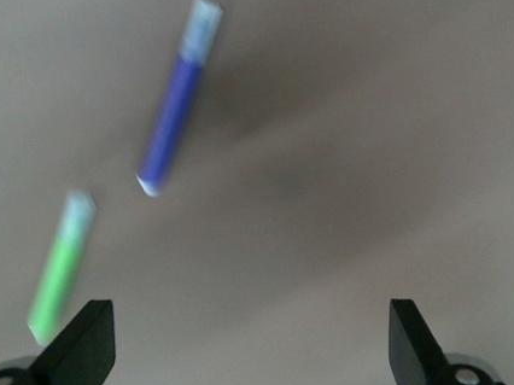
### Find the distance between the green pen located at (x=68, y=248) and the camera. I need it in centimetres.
33.3 cm.

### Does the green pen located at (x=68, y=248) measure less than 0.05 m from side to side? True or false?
True.

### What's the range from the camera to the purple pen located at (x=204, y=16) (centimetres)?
27.8 cm.

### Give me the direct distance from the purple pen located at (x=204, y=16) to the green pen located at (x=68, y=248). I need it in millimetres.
194 mm.

